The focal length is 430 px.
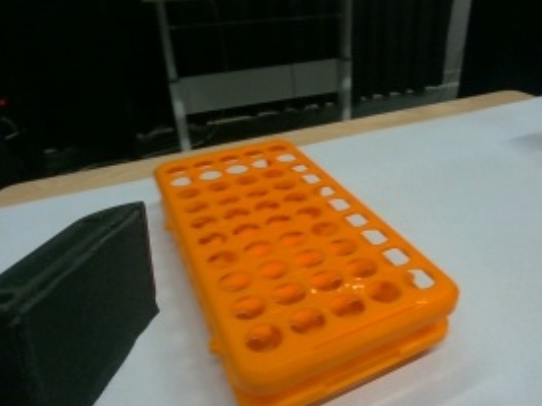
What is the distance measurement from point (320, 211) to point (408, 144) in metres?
0.253

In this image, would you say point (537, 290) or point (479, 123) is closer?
point (537, 290)

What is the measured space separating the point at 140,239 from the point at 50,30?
182.6cm

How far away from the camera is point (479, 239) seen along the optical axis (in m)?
0.330

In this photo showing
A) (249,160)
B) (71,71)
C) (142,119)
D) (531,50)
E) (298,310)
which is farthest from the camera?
(142,119)

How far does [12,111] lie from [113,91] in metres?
0.525

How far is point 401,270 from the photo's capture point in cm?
23.3

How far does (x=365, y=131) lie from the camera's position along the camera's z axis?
59.3 cm

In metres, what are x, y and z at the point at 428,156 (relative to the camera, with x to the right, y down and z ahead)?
(0.179, -0.053, 0.467)

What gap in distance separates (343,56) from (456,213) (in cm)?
162.0

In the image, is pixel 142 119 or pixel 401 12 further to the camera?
pixel 401 12

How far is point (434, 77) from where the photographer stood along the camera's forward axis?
103.54 inches

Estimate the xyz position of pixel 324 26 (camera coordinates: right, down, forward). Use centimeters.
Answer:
(26.4, -86.2, 206.3)

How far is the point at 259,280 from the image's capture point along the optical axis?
9.36 inches

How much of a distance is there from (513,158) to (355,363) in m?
0.356

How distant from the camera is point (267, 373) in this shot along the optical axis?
7.37 inches

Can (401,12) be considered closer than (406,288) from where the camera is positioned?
No

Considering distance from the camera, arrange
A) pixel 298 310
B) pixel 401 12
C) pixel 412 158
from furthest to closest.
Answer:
pixel 401 12 > pixel 412 158 > pixel 298 310

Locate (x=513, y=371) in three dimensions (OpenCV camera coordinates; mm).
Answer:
(136, 95, 225)

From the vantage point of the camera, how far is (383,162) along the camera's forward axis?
461mm

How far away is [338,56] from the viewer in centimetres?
187.6

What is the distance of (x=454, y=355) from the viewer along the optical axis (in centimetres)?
23.8

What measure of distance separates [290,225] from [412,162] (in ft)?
0.766
